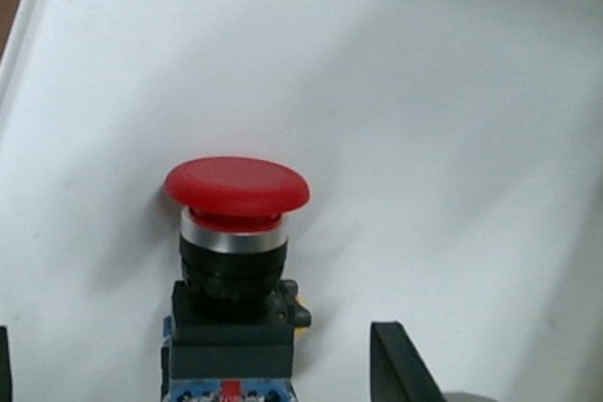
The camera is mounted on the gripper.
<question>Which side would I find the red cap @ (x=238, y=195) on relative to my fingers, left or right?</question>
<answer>Going by the photo, right.</answer>
